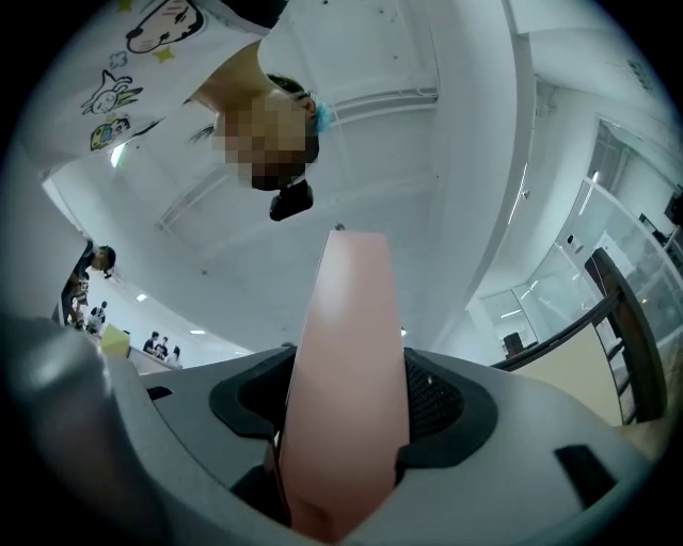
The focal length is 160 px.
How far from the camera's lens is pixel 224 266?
3307 mm

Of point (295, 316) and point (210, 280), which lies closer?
point (210, 280)

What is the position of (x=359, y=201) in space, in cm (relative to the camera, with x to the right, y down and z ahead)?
(15.1, -113.8, 247.1)

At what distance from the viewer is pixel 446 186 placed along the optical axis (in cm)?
201.7

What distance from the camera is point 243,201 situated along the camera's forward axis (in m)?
2.285

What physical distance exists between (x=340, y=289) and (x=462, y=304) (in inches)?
122.76

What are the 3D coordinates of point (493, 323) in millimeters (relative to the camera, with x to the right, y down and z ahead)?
(2581, 940, 2247)

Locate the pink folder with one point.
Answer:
[348, 384]

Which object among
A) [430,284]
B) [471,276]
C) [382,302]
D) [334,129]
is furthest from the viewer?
[430,284]

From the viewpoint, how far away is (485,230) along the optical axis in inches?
57.25

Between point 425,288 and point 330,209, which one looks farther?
point 425,288

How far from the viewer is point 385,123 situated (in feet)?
5.337

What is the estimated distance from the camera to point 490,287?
2.717m

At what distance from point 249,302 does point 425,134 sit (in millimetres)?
5268

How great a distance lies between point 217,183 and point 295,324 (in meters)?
4.443

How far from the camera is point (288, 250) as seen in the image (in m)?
3.135

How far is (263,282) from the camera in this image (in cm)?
374.9

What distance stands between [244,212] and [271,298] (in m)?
2.519
